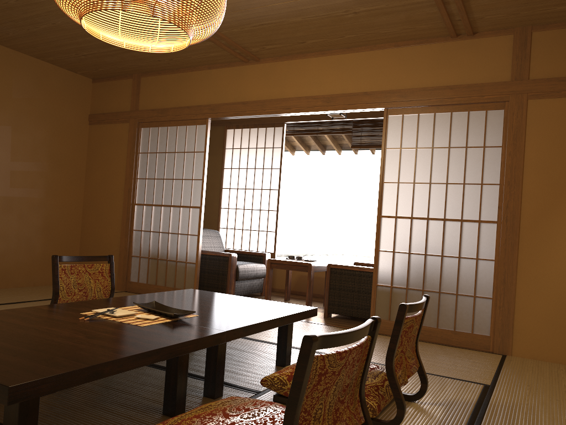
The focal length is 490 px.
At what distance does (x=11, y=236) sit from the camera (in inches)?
205

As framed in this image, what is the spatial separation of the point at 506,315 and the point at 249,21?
307 centimetres

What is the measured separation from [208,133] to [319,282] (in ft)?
7.83

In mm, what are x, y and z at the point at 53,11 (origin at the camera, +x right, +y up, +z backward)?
(-1911, 1753, -4087)

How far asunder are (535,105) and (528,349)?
1.82 m

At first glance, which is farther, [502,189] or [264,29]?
[264,29]

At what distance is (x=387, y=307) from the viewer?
6.61 metres

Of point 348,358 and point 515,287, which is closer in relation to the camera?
point 348,358

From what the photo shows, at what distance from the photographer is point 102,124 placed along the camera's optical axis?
19.3 ft

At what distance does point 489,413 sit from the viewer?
2397mm

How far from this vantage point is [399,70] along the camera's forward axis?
4198 millimetres

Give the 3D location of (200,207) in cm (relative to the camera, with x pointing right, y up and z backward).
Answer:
(-87, 15, -516)

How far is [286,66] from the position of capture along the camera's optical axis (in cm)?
473

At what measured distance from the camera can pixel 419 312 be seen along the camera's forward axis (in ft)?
7.62

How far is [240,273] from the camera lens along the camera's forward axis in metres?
5.47

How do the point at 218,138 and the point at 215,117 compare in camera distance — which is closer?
the point at 215,117

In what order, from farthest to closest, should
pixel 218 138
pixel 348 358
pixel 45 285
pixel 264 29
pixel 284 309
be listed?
1. pixel 218 138
2. pixel 45 285
3. pixel 264 29
4. pixel 284 309
5. pixel 348 358

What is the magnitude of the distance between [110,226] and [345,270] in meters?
2.86

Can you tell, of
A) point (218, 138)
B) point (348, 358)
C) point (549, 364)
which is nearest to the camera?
point (348, 358)

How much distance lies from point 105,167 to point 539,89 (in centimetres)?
459

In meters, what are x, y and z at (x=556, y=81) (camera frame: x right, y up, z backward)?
(2.02, 1.04, -3.62)

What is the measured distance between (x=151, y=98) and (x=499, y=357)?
14.3 ft

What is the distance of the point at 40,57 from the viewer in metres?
5.32
